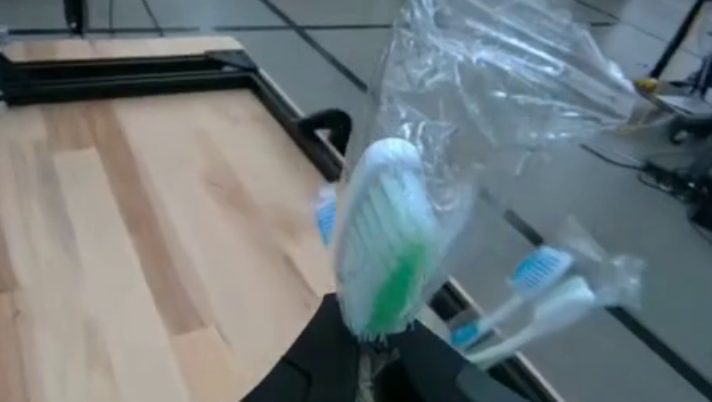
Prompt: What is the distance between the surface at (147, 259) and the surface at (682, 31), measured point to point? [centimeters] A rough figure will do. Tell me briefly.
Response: roughly 384 cm

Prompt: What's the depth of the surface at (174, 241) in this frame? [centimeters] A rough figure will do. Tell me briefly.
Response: Roughly 46 cm.

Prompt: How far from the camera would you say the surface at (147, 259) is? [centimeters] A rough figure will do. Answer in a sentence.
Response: The depth is 44 cm.

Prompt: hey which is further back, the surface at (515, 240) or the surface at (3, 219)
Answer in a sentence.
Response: The surface at (515, 240) is further away.

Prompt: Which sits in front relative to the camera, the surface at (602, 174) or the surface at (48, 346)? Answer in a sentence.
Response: That would be the surface at (48, 346).

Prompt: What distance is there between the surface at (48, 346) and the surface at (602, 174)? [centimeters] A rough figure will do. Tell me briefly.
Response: Just about 282 cm.

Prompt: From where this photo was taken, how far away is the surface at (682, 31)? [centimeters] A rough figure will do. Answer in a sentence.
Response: The camera is 341 cm from the surface at (682, 31).

